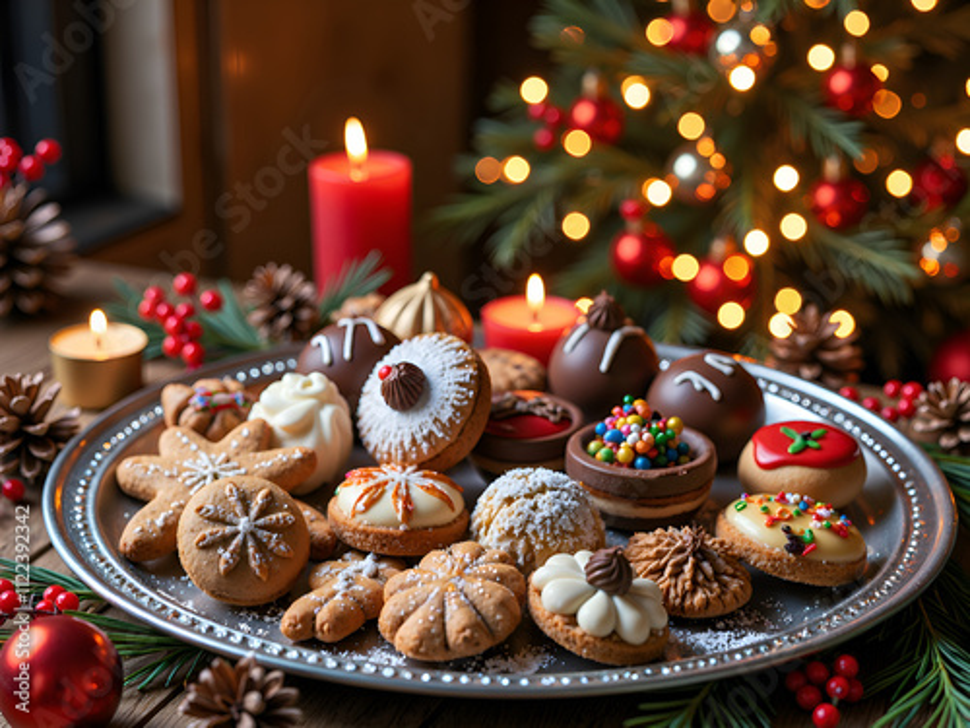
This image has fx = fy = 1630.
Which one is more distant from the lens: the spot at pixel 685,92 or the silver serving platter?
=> spot at pixel 685,92
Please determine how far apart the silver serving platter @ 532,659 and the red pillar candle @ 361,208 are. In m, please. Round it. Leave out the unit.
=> 0.40
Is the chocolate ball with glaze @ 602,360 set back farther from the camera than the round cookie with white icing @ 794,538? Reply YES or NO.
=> YES
